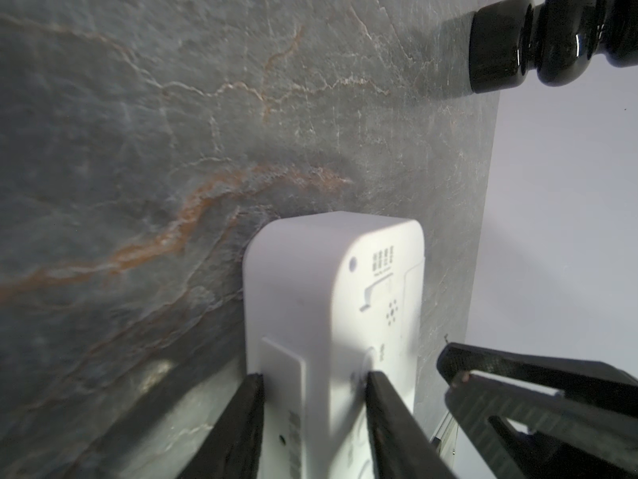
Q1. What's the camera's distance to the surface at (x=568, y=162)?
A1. ~51.4 cm

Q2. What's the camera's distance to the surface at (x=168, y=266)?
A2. ~8.3 cm

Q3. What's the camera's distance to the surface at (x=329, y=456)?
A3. ~7.9 cm

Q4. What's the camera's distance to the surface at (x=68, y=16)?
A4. ~5.8 cm

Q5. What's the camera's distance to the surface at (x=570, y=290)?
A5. ~52.2 cm

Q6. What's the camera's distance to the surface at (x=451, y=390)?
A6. ~11.4 cm

